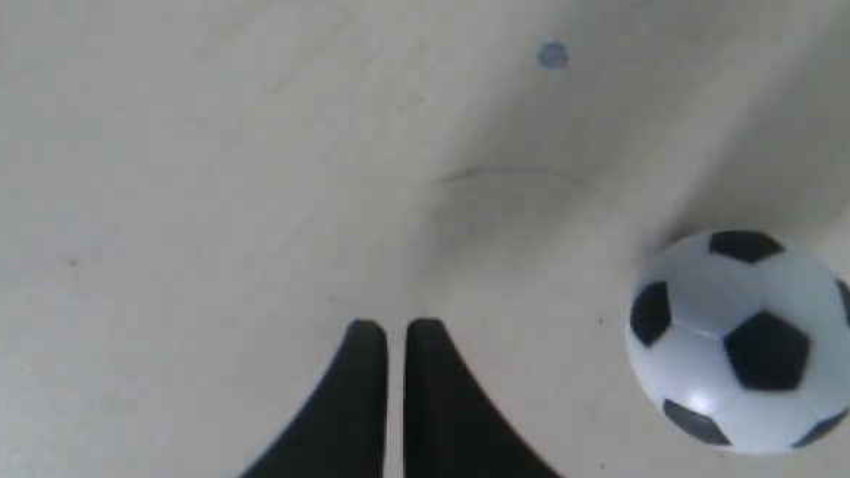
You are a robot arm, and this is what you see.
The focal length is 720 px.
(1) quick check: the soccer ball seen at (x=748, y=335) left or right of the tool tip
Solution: The soccer ball seen at (x=748, y=335)? right.
